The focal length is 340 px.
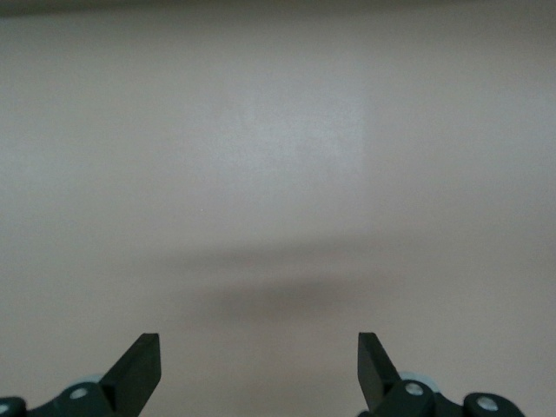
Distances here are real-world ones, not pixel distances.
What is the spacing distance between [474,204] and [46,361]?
0.781 metres

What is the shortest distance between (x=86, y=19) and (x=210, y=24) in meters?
0.201

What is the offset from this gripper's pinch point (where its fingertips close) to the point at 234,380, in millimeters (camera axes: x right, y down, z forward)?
(-70, 230, 416)

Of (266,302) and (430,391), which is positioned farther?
(266,302)

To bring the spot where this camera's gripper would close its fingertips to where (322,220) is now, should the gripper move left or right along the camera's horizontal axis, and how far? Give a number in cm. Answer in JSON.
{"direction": "right", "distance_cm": 8.0}

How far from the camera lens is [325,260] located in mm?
566

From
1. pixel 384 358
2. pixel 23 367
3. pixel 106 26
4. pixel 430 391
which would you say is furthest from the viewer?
pixel 23 367

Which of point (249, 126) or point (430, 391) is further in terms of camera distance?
point (249, 126)

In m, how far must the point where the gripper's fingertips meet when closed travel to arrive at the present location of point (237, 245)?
0.406

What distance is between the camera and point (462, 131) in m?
0.553

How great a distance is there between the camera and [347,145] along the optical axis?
1.819 ft

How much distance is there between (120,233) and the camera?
0.564 meters

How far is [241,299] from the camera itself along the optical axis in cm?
57.1

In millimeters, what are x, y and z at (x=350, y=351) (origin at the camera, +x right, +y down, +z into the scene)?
(120, 239, 576)

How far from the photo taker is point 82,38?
542 mm

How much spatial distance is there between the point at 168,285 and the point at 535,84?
69.4 cm

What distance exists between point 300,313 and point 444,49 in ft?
1.626

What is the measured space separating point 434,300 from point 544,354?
0.215 metres

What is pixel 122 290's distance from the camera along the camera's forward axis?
1.871ft

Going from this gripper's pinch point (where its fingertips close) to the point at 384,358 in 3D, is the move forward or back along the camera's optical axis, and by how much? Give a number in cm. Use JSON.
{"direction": "back", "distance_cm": 4.0}

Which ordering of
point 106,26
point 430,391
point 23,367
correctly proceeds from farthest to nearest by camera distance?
point 23,367 → point 106,26 → point 430,391

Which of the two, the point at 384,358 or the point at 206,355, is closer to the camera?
the point at 384,358

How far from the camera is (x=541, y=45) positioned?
54.3 centimetres

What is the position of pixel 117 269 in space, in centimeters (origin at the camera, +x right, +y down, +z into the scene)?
(-27.6, 9.7, 56.8)

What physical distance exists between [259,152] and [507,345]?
54.0 cm

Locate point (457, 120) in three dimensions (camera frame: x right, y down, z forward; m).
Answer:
(0.291, -0.152, 0.552)

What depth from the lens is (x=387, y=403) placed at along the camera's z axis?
0.322 ft
